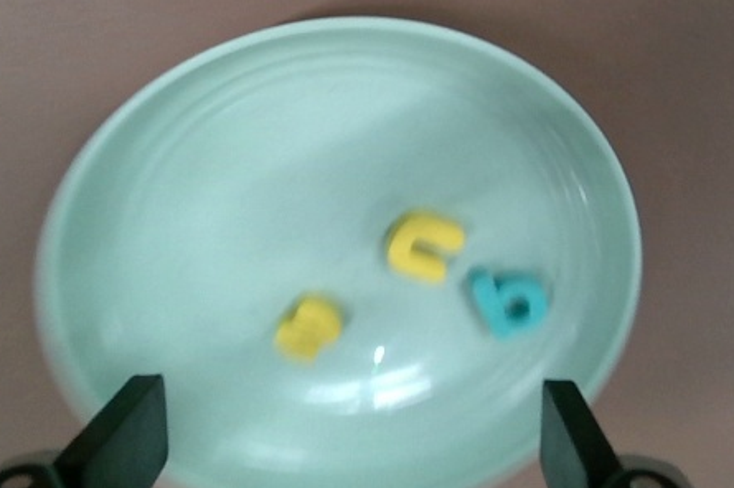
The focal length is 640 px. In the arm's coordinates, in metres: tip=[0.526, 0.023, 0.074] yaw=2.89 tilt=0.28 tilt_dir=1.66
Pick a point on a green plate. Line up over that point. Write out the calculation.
Green plate: pixel (342, 258)
Where the gripper would land: (350, 252)
Offset right in the image ≈ -0.003 m
Offset up in the image ≈ -0.002 m
Image right, in the arm's axes = (cos(yaw), sin(yaw)) = (cos(2.89), sin(2.89)) = (-0.969, 0.249)
Image up, in the arm's axes = (-sin(yaw), cos(yaw)) = (-0.249, -0.969)
Move = offset right × image right + offset up × image up = -0.003 × (-0.969, 0.249) + (-0.002) × (-0.249, -0.969) = (0.003, 0.001) m
New position = tip + move = (0.526, 0.023) + (0.003, 0.001) = (0.529, 0.024) m
Distance to move = √(0.003² + 0.001²) = 0.003 m
Lined up before the move (within 0.02 m)? 0.003 < 0.02, so yes
